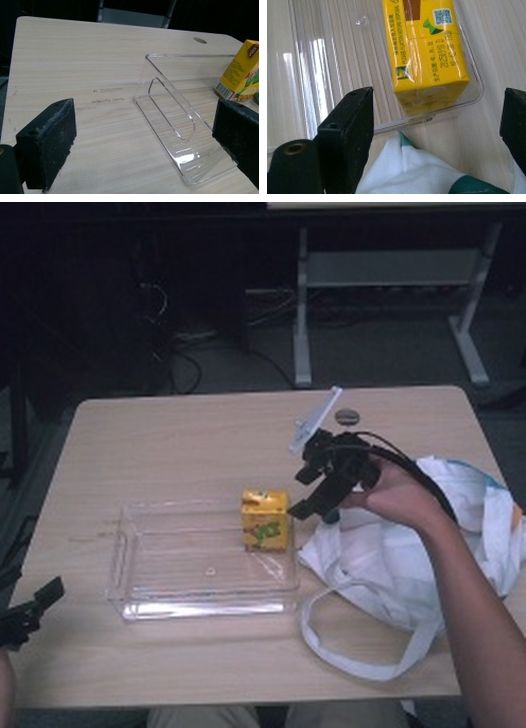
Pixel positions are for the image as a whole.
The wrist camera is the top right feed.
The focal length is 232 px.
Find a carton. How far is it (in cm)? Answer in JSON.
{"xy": [424, 47], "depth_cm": 12.1}
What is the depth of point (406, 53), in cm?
12.1
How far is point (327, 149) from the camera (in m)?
0.068
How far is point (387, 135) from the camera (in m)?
0.222
